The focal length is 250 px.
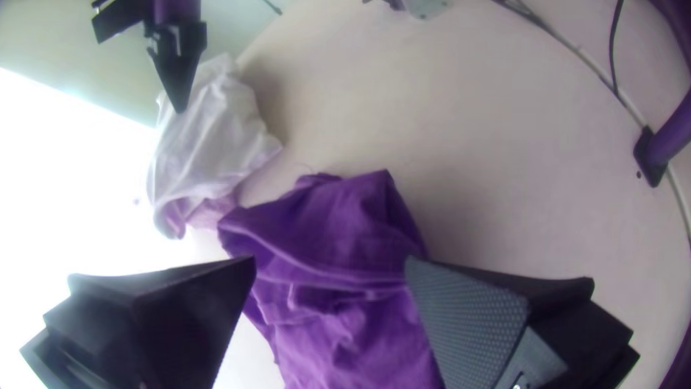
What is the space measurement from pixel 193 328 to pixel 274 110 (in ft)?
1.113

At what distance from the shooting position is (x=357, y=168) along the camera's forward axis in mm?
256

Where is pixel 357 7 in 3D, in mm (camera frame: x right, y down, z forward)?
(23, -291, 318)

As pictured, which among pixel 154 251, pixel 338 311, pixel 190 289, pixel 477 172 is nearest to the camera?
pixel 190 289

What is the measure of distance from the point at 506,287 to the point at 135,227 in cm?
80.7

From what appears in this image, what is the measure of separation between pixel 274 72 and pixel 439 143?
0.985 feet

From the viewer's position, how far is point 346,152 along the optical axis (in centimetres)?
26.7

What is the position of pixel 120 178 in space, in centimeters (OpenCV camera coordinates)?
(-70.4, -5.5, 56.3)

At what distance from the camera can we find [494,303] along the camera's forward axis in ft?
0.170

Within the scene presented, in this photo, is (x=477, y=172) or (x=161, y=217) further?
(x=161, y=217)

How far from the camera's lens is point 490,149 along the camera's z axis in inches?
7.57

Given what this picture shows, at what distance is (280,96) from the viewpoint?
1.152 feet

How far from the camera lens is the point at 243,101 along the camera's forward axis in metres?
0.303

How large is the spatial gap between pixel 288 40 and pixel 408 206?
0.361 meters

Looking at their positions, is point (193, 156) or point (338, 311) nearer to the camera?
point (338, 311)

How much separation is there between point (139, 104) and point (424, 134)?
1029 mm

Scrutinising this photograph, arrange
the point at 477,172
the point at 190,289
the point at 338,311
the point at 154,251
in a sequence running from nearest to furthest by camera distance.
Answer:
the point at 190,289 < the point at 338,311 < the point at 477,172 < the point at 154,251

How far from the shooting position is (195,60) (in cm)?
17.7

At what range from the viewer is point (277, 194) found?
0.303 meters

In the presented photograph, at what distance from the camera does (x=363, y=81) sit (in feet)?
0.909

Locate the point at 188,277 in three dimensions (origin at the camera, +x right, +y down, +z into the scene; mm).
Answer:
(-43, 23, 58)

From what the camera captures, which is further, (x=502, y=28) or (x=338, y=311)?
(x=502, y=28)

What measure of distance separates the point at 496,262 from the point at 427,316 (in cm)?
12.2
